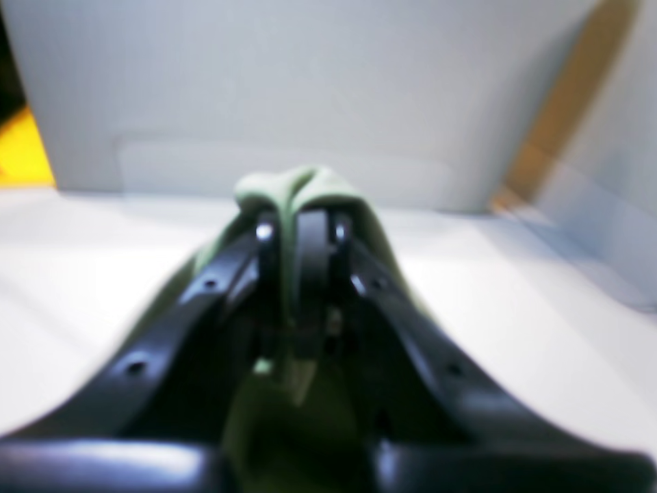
Prompt: Nearer to camera: point <15, 252>, or point <371, 170>?
Response: Point <15, 252>.

Prompt: At what distance from the camera does point <267, 122> appear (centimeters)?
Response: 55.5 cm.

Prompt: Distance of the grey wall located at <259, 89> from the lens (centimeters)?
Response: 52.4 cm.

Prompt: Point <207, 93> is how far from the camera (centimeters)?
Response: 51.1 cm.

Prompt: Length of the straight line joining the grey wall located at <259, 89> and point <365, 137> (centimeters)?
Response: 18.2 cm.

